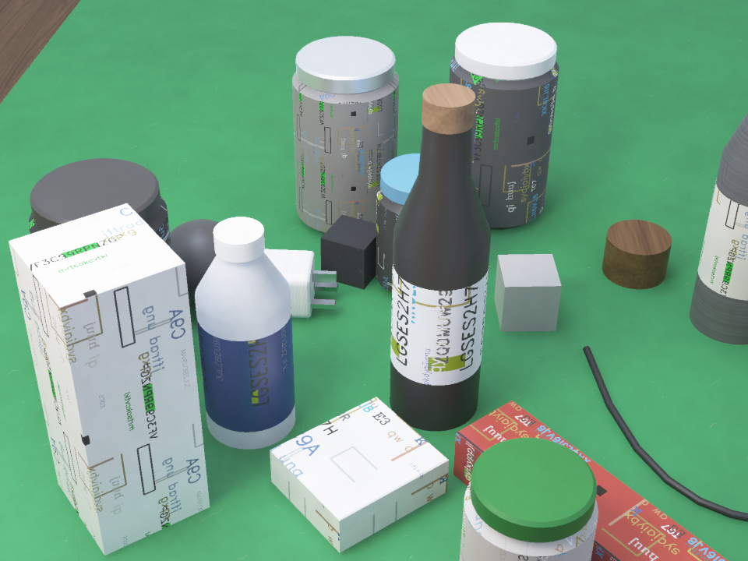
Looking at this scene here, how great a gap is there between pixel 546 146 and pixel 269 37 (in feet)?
1.471

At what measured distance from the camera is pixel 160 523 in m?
0.711

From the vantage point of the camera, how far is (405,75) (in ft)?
3.991

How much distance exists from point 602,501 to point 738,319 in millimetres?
232

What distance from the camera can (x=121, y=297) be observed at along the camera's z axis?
61.0 cm

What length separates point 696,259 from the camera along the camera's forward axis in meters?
0.952

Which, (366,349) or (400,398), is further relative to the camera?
(366,349)

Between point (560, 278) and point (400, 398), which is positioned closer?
point (400, 398)

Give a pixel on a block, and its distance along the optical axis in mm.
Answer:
[527,292], 854 mm

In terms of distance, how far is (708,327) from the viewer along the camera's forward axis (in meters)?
0.868

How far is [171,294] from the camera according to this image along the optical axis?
62.8cm

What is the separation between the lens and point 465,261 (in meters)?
0.711

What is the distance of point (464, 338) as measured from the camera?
74.7 cm

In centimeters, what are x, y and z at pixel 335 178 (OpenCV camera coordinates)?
(-3.0, -8.0, 93.6)

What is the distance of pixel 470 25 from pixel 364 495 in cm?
75.2

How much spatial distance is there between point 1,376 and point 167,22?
23.80 inches

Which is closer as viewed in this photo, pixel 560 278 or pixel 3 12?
pixel 560 278

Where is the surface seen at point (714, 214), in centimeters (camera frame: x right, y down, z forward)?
(23.7, -4.6, 82.9)
